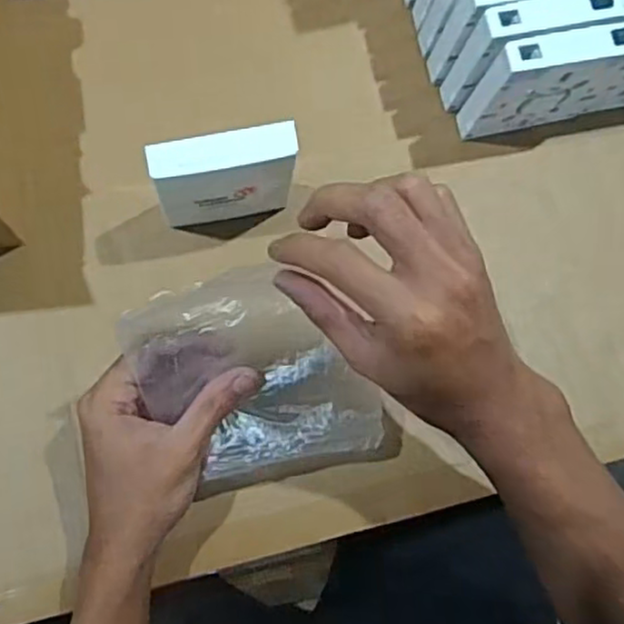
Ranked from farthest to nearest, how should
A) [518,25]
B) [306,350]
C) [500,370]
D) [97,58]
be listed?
[97,58] > [518,25] > [306,350] > [500,370]

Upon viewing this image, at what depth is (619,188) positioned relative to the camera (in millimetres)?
511

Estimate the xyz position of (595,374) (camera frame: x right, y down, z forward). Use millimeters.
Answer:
(191, 44, 483)

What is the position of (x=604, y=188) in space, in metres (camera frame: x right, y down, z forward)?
(0.207, -0.087, 0.514)

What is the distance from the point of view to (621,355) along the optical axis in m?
0.484

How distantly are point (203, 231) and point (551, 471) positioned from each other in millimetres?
265

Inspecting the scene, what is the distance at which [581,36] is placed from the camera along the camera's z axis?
427 mm

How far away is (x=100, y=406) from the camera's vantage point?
0.356 metres

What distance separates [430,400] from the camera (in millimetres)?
325

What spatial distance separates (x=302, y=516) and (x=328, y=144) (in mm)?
255

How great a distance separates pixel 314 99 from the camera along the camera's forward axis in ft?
1.622

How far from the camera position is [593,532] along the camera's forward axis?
1.151ft

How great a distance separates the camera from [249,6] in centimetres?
50.4

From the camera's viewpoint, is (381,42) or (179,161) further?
(381,42)

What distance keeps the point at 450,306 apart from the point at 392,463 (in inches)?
6.59

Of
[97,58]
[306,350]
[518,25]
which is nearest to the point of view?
[306,350]

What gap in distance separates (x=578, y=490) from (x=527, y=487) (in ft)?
0.077

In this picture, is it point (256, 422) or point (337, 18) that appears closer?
point (256, 422)

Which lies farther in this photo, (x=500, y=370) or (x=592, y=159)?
(x=592, y=159)

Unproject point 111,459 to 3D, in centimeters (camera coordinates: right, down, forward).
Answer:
(-10.8, 7.9, 35.0)

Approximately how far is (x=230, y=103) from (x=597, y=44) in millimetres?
235

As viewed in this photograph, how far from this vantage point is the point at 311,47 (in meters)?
0.502
